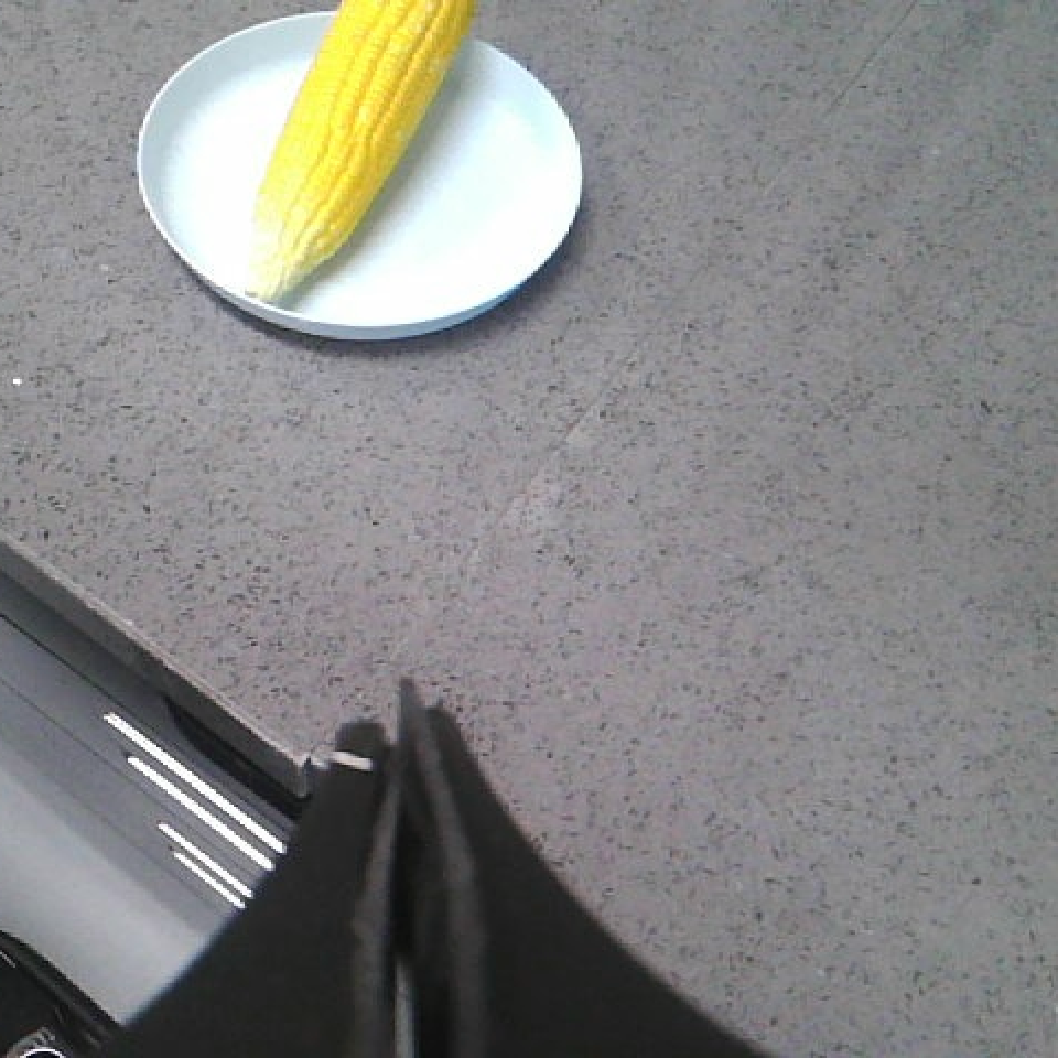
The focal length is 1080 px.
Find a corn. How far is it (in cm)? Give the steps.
Location: (378, 71)
Edge pixels: (291, 112), (396, 165)
Span in pixels = √((396 - 291)² + (165 - 112)²) = 118 px
Actual span ≈ 4.5 cm
Distance = focal length × actual span / span in pixels = 1080 × 4.5 / 118 = 41.2 cm
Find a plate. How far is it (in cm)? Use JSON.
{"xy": [481, 199], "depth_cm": 46.4}
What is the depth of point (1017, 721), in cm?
36.0
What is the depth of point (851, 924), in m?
0.324
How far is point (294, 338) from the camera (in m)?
0.425
